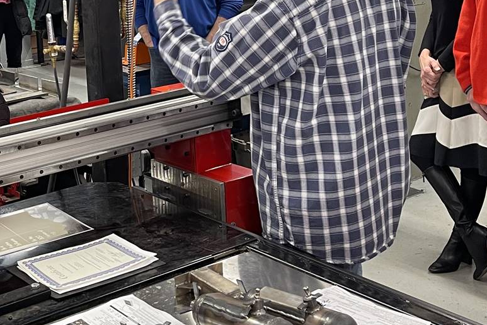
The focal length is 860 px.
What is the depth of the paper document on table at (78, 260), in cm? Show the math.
Opposite edges: (17, 266), (157, 259)
Physical span ≈ 27.0 cm
Span in pixels = √((157 − 17)² + (266 − 259)²) = 140 px
Depth = focal length × physical span / span in pixels = 860 × 27.0 / 140 = 165.9 cm
